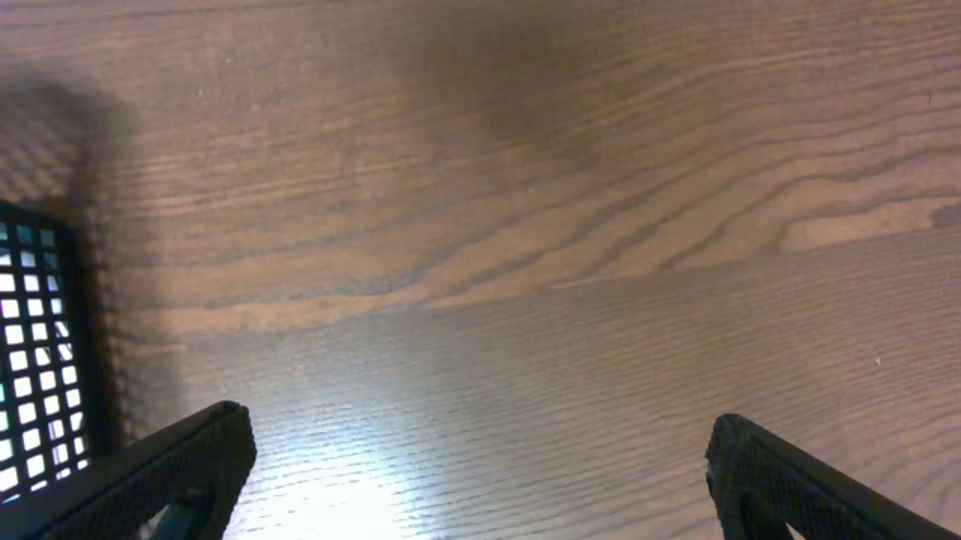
Please report the left/right offset of the black basket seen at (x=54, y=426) from the gripper. (Unit: metres) Digits only. Count right as positive. -0.209
Tool tip moves 0.05 meters along its heading. Still short of the black basket afterwards? Yes or no? Yes.
